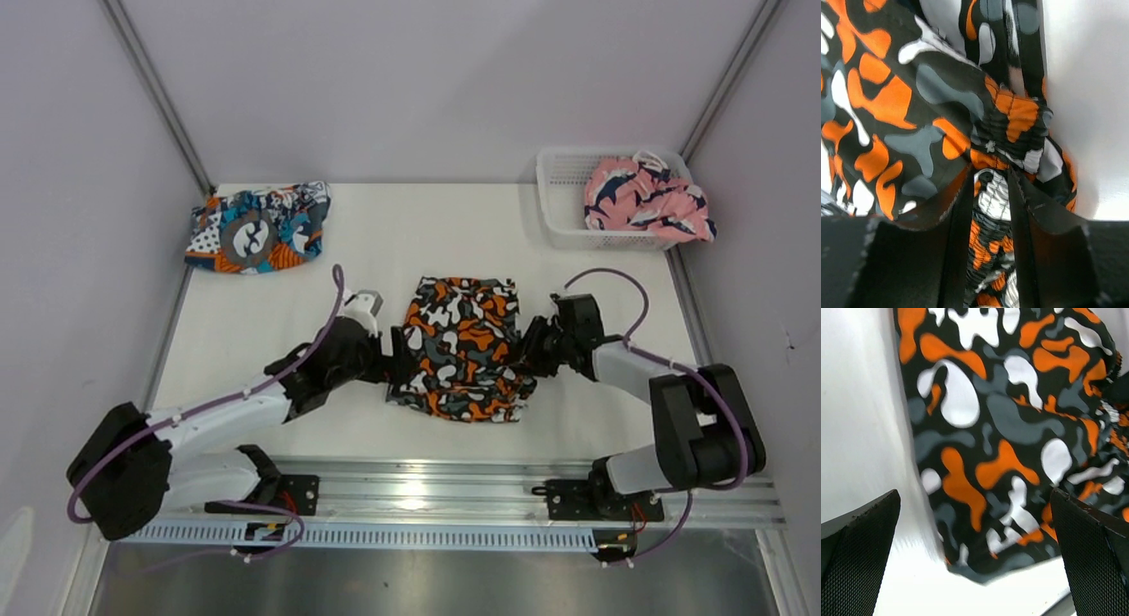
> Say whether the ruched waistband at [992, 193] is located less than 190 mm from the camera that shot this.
yes
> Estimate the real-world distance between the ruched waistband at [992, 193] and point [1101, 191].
~65 mm
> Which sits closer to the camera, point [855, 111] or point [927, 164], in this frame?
point [927, 164]
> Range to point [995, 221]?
~142 mm
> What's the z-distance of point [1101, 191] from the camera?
~141 mm
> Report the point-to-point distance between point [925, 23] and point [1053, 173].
~109 mm
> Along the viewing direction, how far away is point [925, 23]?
~140 mm
